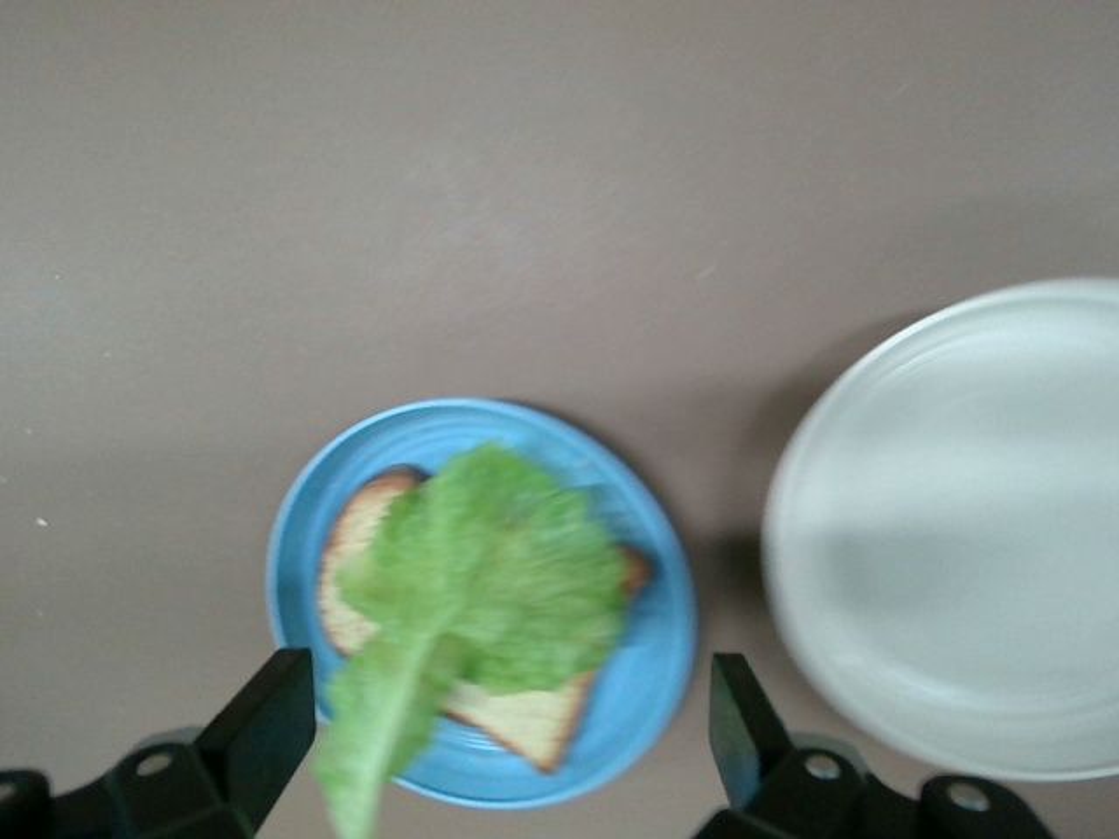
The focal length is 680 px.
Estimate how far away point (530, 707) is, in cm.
30.5
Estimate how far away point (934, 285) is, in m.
0.267
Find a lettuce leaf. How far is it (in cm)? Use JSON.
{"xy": [472, 605], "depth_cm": 27.6}
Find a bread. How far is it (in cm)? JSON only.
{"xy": [509, 708], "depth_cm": 30.7}
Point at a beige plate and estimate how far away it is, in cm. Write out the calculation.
Pixel: (952, 526)
Edge pixels: (940, 312), (940, 764)
Size in the image = 764 − 312 = 452 px
Actual size ≈ 18.6 cm
Depth = focal length × actual size ÷ size in the image = 680 × 18.6 ÷ 452 = 28.0 cm
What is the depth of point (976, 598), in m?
0.278
